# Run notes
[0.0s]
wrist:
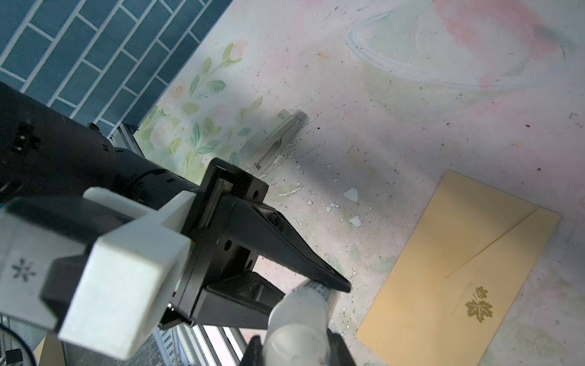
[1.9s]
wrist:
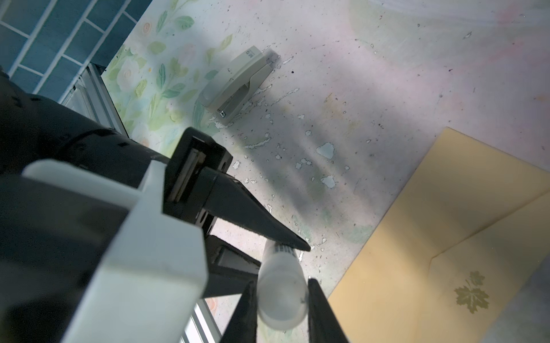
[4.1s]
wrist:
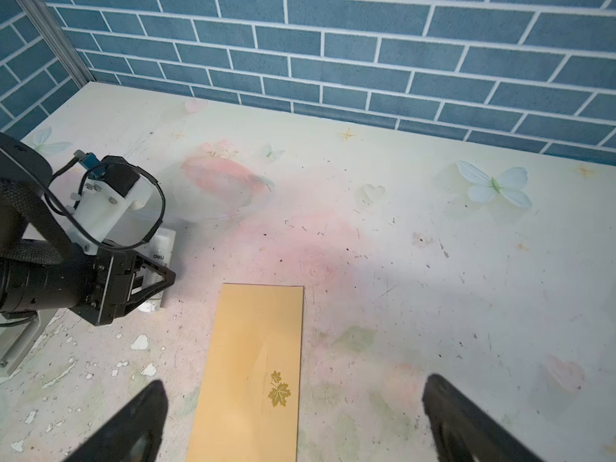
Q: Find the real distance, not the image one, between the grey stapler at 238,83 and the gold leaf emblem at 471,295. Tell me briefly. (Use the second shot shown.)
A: Somewhere around 0.322 m.
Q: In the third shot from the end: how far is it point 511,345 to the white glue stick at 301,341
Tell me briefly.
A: My estimate is 0.287 m.
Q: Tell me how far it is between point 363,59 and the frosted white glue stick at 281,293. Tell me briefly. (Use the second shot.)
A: I'd say 0.255 m.
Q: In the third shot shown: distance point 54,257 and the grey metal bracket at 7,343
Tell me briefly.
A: Just about 0.194 m.
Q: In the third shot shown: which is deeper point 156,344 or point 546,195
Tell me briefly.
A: That would be point 546,195.
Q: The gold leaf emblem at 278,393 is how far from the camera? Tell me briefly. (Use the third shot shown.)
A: About 0.277 m from the camera.
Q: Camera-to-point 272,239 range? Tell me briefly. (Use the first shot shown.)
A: Approximately 0.140 m.
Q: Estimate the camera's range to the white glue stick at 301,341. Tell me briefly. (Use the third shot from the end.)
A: Depth: 0.081 m.
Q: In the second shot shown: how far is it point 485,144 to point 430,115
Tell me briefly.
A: Around 0.052 m, point to point.
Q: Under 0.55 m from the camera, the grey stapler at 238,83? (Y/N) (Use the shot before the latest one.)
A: Y
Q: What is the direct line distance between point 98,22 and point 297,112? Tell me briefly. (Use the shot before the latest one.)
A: Close to 0.511 m.
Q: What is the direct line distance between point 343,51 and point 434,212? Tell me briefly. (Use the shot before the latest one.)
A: Straight line: 0.201 m.
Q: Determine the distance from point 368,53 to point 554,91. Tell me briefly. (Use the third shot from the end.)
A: I get 0.226 m.
